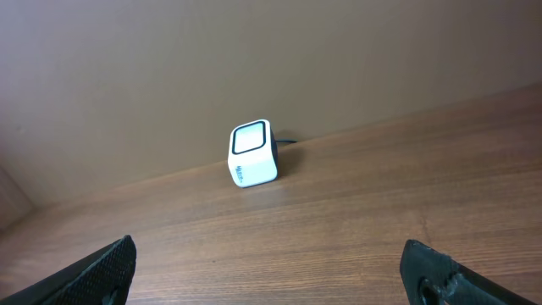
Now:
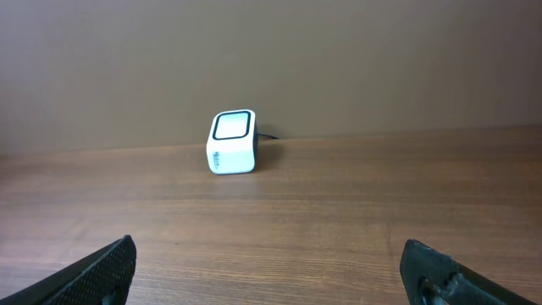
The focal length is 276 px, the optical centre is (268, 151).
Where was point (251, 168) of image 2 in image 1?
[275, 175]
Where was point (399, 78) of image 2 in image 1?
[408, 57]
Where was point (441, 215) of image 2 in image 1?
[478, 191]
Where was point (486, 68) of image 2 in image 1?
[502, 27]
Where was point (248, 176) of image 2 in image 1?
[273, 184]
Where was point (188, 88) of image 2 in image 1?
[202, 110]
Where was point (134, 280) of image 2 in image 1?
[178, 302]
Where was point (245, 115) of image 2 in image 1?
[260, 125]
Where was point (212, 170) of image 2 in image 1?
[238, 184]
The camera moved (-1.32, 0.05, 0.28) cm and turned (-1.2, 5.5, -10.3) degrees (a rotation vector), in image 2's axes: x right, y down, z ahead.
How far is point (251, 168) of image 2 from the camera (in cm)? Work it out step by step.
Match in image 1: (275, 175)
Lens distortion: small
Without the rotation = (275, 175) rotated by (1.2, -5.5, 10.3) degrees = (245, 168)
Disparity in x = 245 - 251 = -6 px, too small to triangulate
Depth: about 51.8 cm
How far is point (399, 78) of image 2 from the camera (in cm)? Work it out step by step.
Match in image 1: (408, 57)
Lens distortion: small
Without the rotation = (408, 57) rotated by (1.2, -5.5, 10.3) degrees = (391, 78)
Disparity in x = 391 - 399 = -8 px, too small to triangulate
Depth: about 54.4 cm
